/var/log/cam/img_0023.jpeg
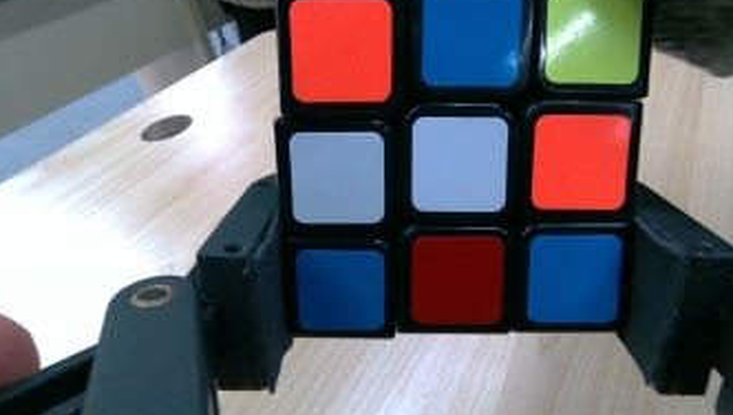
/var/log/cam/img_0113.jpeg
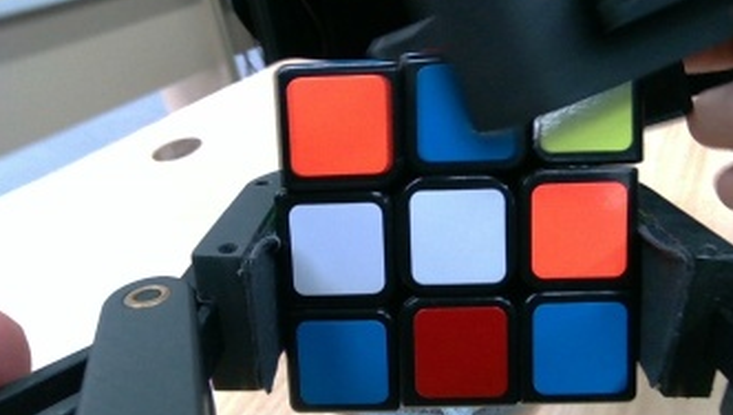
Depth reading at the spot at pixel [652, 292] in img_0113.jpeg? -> It's about 3 inches away.
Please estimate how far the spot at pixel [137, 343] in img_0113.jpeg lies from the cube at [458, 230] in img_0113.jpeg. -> About 2 inches apart.
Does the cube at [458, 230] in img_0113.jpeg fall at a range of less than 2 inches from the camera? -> No.
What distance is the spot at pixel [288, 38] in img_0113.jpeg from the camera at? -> Close to 60 inches.
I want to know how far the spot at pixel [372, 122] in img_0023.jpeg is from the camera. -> It's 3 inches away.
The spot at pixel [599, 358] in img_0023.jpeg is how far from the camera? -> 8 inches.
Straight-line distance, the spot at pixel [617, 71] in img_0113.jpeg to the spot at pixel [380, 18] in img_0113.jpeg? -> roughly 54 inches
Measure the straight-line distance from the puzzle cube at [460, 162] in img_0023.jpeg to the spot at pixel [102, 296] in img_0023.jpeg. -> Somewhere around 11 inches.
